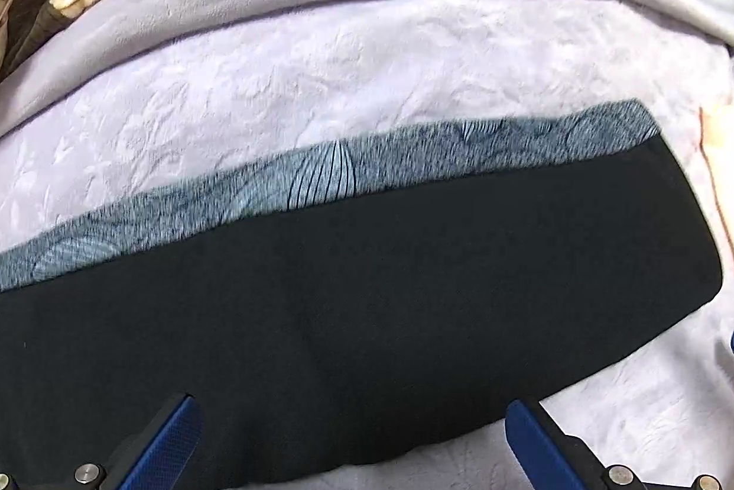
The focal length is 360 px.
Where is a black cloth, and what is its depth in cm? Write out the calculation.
Position in the image: (366, 328)
Edge pixels: (287, 212), (339, 465)
Span in pixels = √((339 - 287)² + (465 - 212)²) = 258 px
True span ≈ 12.6 cm
Depth = focal length · true span / span in pixels = 360 · 12.6 / 258 = 17.6 cm
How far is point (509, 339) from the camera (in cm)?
16.0
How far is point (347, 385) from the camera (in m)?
0.16
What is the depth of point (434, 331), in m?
0.16
